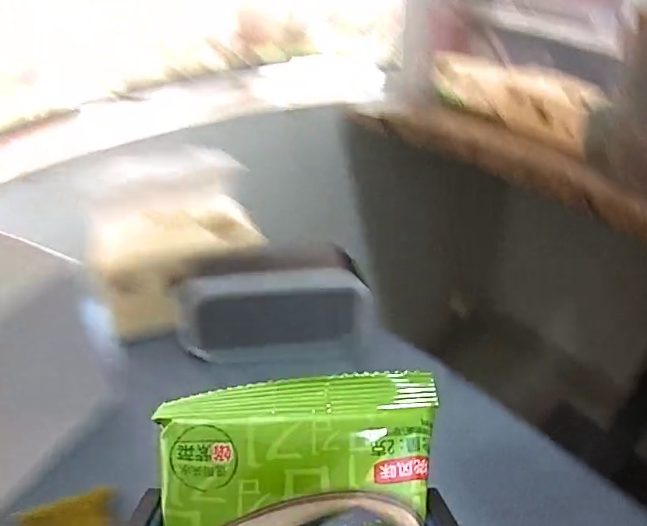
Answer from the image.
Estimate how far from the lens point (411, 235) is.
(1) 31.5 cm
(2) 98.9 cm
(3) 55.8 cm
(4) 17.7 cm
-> (2) 98.9 cm
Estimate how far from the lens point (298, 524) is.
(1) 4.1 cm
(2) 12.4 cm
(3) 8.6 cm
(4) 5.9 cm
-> (3) 8.6 cm
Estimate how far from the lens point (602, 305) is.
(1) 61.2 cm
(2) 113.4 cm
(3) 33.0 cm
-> (2) 113.4 cm
